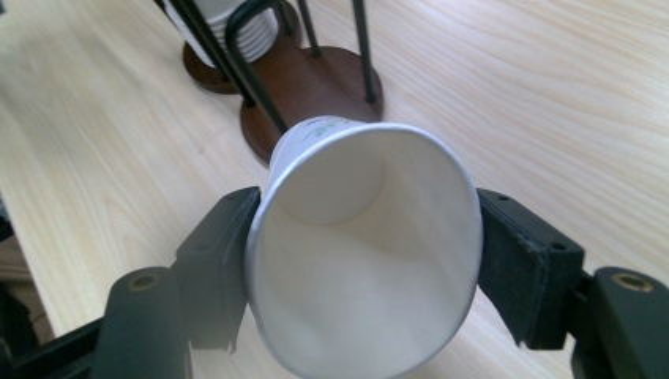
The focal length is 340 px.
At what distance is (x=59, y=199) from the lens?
0.272 meters

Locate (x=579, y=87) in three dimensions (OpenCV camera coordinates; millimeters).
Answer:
(163, -67, 225)

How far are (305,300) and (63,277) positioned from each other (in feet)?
0.767

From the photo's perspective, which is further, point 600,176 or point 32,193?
point 32,193

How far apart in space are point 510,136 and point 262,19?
7.80 inches

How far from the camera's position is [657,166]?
0.642ft

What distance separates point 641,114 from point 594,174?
0.172 feet

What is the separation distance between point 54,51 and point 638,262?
51.9 centimetres

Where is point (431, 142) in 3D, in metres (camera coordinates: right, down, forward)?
(0.024, -0.011, 0.083)

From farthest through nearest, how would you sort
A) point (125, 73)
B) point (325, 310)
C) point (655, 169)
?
point (125, 73)
point (655, 169)
point (325, 310)

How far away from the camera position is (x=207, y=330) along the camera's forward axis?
0.228 feet

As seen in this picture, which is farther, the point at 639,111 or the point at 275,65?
the point at 275,65

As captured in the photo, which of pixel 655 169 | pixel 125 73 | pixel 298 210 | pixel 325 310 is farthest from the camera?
pixel 125 73

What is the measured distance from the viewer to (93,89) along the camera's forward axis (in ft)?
1.048

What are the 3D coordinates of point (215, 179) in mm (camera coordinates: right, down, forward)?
(-87, -7, 252)

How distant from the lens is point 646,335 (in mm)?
51

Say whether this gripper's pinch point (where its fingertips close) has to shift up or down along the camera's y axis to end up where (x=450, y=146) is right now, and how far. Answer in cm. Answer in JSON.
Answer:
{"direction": "up", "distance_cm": 3.5}

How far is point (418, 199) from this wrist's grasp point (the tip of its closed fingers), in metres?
0.021

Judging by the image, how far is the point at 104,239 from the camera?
24.9cm

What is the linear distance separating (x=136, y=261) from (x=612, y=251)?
292 millimetres

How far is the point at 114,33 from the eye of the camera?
13.71 inches

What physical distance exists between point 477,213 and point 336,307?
4.9 cm

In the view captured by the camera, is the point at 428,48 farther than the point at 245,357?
Yes

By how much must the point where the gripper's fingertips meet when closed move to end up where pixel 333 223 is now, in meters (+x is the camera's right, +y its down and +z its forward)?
(-0.009, 0.010, 0.052)

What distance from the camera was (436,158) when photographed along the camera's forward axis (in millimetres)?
89

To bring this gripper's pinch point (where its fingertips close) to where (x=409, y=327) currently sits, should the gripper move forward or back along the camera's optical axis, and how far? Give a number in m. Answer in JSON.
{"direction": "back", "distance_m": 0.018}

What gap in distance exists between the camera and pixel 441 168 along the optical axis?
0.091 meters
